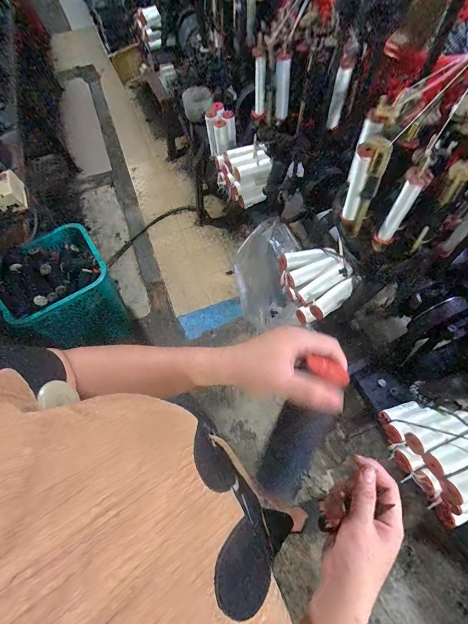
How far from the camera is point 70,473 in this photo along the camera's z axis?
0.636 ft

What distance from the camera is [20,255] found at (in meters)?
1.200

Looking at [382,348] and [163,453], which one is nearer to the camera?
[163,453]

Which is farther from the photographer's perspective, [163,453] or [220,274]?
[220,274]

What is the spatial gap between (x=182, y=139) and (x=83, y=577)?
2109 mm

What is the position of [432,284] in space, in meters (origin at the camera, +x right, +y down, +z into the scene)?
(0.415, -0.058, 0.638)

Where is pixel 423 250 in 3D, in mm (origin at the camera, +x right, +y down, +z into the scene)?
(382, -124, 612)

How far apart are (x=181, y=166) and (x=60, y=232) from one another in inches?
37.16

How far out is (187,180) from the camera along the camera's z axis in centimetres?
189.1

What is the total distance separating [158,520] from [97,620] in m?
0.056

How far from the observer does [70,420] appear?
224 millimetres

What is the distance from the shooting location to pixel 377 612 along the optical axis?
101.6 centimetres

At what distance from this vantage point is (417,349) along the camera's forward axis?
2.197ft

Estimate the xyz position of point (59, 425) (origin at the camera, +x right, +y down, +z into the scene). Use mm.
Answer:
(-123, 80, 215)

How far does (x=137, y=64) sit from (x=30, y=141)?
1.098m

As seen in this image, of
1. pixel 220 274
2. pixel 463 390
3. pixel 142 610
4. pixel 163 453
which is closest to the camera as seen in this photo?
pixel 142 610

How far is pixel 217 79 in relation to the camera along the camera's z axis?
1.068 metres

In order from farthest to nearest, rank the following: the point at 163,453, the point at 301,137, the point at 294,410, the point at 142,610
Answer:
the point at 301,137, the point at 294,410, the point at 163,453, the point at 142,610

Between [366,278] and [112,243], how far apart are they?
5.507 feet

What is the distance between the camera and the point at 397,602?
1.017 meters

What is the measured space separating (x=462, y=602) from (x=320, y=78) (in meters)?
1.592

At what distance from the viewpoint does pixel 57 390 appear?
271mm

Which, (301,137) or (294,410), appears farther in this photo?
(301,137)
